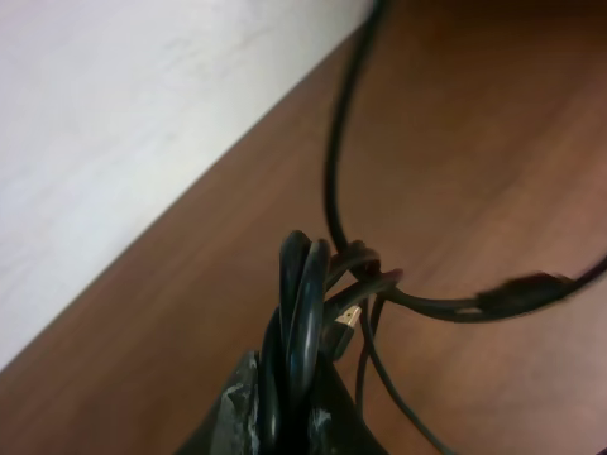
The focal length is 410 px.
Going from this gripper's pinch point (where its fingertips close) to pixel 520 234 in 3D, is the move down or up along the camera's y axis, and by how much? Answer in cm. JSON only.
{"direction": "up", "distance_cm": 2.6}

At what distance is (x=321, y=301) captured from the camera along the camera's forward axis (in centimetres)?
9.1

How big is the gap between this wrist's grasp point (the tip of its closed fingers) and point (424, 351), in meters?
0.39

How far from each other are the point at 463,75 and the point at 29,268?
2.326 feet

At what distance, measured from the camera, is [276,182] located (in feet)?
2.10

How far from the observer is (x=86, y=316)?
587mm

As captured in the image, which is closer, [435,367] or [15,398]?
[435,367]

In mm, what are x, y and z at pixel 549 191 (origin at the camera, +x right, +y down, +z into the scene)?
(304, -45, 513)

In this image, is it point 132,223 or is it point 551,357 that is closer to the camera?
point 551,357

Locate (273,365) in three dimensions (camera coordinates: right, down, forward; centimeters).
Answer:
(-0.6, 2.8, 8.3)

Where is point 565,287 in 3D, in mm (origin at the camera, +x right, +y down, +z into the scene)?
(282, 65, 445)

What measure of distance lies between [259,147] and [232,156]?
5.1 centimetres

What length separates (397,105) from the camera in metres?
0.67

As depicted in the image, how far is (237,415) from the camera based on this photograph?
6.4cm

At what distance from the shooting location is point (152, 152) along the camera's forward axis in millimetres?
604

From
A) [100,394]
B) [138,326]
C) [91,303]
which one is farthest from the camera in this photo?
[91,303]

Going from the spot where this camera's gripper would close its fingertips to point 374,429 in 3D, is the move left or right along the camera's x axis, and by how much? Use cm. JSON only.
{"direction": "right", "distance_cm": 7.5}

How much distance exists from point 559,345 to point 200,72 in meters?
0.57

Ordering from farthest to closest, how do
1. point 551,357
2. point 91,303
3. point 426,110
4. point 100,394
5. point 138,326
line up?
point 426,110
point 91,303
point 138,326
point 100,394
point 551,357

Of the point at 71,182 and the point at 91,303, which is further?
the point at 91,303

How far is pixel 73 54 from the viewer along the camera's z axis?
1.548 ft

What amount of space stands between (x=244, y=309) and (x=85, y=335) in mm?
241

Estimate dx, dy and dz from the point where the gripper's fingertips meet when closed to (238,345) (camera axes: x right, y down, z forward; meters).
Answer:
(-0.077, 0.112, 0.407)

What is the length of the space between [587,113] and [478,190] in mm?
194

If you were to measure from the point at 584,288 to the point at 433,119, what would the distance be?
12.43 inches

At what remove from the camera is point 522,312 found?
0.44m

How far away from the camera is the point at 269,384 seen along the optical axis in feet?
0.26
